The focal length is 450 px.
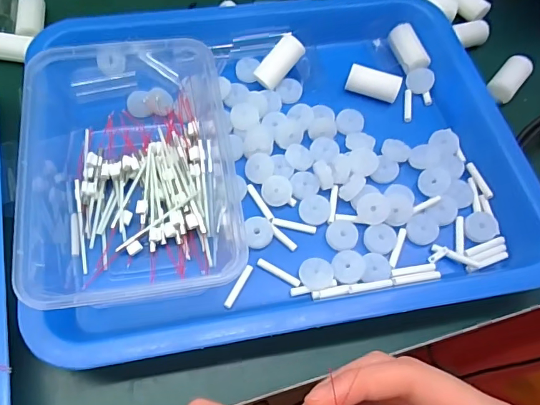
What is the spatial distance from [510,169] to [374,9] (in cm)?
16.9

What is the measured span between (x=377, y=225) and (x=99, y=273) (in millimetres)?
184

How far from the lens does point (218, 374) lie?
0.262m

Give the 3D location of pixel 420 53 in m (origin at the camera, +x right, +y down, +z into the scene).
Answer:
(0.120, -0.119, 0.380)

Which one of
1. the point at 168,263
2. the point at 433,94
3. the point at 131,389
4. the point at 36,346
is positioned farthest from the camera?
the point at 433,94

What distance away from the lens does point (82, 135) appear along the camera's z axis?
1.066 ft

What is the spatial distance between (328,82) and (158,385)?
25.8 centimetres

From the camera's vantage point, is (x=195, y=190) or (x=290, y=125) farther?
(x=290, y=125)

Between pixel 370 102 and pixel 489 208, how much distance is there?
0.392 feet

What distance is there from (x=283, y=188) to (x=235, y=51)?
0.132m

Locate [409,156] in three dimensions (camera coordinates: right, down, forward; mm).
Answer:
(101, -33, 341)

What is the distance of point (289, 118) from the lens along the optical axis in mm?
343

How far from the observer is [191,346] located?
23.8 centimetres

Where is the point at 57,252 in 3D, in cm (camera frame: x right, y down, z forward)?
(-13.5, 3.2, 28.0)

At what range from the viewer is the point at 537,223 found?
0.990 ft

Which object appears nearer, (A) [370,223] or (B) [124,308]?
(B) [124,308]

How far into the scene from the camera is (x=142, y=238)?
28.6 cm

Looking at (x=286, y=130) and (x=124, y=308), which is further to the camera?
(x=286, y=130)

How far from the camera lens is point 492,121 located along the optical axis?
334 mm

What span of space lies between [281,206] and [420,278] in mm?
102

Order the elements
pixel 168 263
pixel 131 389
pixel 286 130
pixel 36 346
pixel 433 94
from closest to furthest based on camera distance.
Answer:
1. pixel 36 346
2. pixel 131 389
3. pixel 168 263
4. pixel 286 130
5. pixel 433 94

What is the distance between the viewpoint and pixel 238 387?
0.262 metres

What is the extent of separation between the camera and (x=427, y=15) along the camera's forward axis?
1.248 feet
